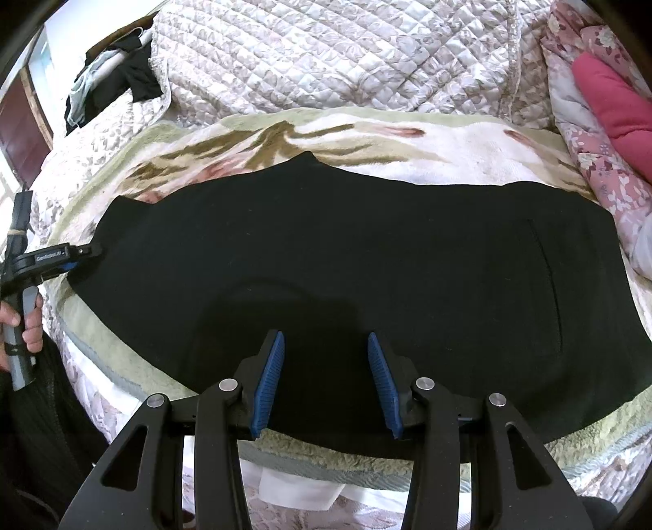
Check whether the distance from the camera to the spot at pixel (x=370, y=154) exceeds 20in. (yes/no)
no

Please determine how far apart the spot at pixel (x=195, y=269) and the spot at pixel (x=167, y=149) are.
13.1in

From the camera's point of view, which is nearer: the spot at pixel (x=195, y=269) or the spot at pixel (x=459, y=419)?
the spot at pixel (x=459, y=419)

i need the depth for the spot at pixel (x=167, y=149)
13.5in

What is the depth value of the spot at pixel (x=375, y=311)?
5.2in

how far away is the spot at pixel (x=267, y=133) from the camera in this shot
13.5in

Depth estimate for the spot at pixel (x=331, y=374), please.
4.6in

